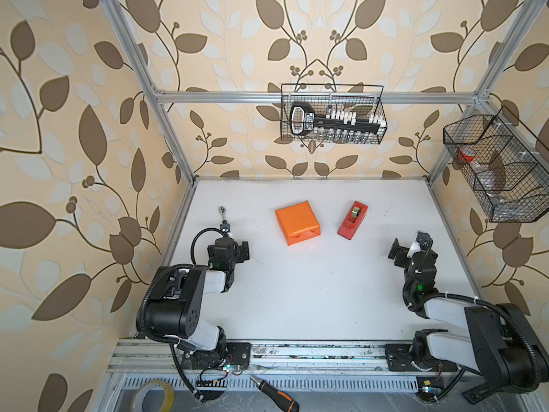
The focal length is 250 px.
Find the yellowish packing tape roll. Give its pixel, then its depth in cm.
(136, 405), 65.2 cm
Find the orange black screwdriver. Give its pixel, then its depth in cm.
(280, 399), 67.1 cm
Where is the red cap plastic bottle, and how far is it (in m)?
(488, 176), 0.803 m
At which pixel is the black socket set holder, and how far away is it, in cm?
(303, 118), 85.2 cm
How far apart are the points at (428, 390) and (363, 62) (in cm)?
102.6
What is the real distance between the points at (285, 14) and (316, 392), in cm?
109.4
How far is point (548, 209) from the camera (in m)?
0.650
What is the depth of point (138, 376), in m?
0.727
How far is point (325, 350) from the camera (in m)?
0.766
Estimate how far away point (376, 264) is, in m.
0.964
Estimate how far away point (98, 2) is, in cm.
70.6
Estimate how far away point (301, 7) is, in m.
0.742
